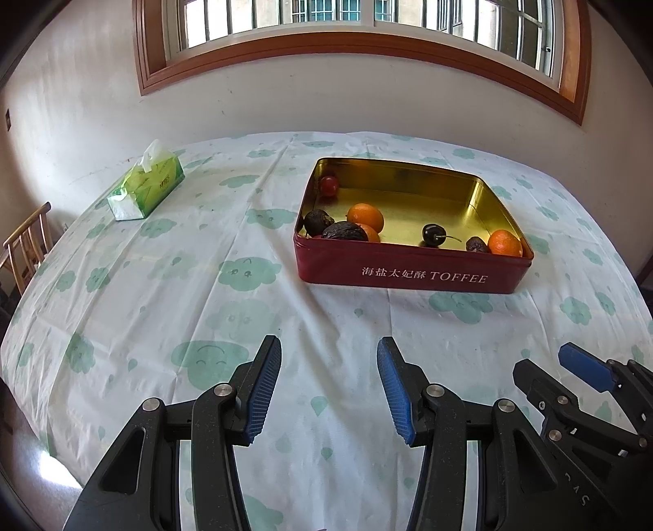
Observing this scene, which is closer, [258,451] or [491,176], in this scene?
[258,451]

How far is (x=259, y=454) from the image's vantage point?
13.3 cm

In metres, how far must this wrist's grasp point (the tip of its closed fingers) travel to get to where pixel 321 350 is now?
0.061

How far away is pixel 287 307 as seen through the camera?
0.214 metres

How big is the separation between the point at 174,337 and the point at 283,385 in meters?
0.110

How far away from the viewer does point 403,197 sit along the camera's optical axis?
1.089ft

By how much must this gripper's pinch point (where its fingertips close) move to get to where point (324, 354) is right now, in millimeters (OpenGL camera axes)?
(-3, -24, -55)

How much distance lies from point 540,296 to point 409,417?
0.263 metres

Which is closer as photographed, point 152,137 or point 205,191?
point 205,191

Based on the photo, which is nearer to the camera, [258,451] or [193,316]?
[258,451]

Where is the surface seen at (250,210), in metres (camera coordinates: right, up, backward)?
(-0.104, 0.087, -0.314)

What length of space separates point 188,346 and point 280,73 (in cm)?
71.5

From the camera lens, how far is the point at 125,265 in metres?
0.252

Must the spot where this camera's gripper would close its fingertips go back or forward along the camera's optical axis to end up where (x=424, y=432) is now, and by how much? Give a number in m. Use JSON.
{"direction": "back", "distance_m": 0.070}

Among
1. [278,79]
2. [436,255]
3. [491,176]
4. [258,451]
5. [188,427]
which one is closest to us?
[188,427]

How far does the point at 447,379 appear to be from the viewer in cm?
16.7

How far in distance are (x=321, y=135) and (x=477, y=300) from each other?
49.8cm

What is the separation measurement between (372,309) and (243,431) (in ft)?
0.537

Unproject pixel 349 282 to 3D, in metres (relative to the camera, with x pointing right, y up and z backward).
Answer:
(0.018, -0.005, -0.227)

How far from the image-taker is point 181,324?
0.200 metres

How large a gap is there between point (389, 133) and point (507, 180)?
1.190 feet

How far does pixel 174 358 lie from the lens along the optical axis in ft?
0.581

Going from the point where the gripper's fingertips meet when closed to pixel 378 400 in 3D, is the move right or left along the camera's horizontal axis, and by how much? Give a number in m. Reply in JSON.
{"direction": "right", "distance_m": 0.036}

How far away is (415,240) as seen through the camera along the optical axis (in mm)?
273

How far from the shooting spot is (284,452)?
13.5 cm

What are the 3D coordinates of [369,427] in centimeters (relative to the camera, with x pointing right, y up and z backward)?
(2.7, -10.2, -14.6)

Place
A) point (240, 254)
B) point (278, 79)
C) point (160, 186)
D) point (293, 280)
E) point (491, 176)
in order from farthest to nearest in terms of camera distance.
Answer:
1. point (278, 79)
2. point (491, 176)
3. point (160, 186)
4. point (240, 254)
5. point (293, 280)
